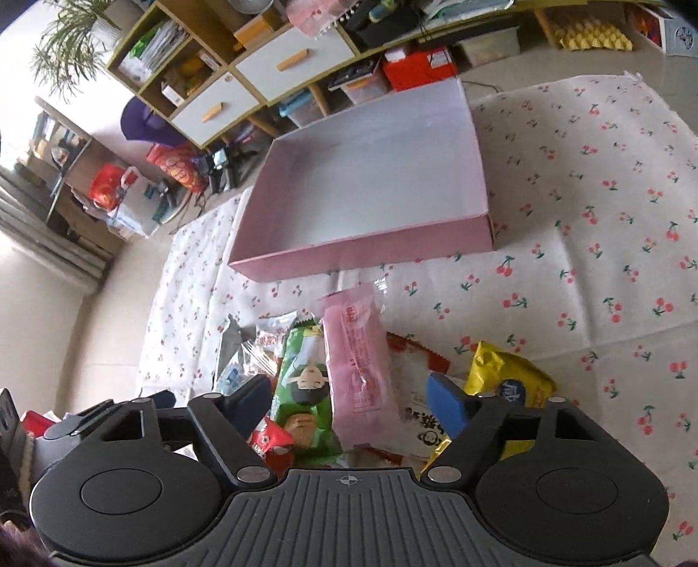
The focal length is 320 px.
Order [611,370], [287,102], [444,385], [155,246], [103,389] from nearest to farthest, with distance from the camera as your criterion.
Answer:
[444,385] < [611,370] < [287,102] < [103,389] < [155,246]

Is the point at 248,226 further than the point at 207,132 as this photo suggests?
No

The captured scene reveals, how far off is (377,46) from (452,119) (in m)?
0.75

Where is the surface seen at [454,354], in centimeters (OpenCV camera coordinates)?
(7.2, 3.7, 21.5)

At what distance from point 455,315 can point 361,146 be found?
0.24 m

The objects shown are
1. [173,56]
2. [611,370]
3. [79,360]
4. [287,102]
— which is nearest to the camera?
[611,370]

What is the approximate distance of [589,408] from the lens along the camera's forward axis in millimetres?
152

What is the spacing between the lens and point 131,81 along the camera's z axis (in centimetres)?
83.1

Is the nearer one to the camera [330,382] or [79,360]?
[330,382]

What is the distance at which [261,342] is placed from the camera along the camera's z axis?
10.44 inches

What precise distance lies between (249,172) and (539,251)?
1.26 m

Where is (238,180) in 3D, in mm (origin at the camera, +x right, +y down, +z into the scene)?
(-465, -502, 1242)

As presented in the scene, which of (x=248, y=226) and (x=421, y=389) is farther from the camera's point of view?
(x=248, y=226)

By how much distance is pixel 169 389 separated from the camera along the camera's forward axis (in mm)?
372

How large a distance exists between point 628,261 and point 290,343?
0.26 metres

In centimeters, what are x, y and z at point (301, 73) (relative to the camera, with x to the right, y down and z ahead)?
(-16.2, -75.0, 87.9)

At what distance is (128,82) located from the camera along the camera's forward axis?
2.694ft

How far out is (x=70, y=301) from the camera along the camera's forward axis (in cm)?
179.9

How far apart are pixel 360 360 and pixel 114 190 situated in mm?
1832

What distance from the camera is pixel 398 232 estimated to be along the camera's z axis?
0.743ft

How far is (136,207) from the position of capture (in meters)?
1.48

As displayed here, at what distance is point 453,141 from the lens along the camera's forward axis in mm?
293

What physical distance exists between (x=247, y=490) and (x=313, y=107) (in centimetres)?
126.2
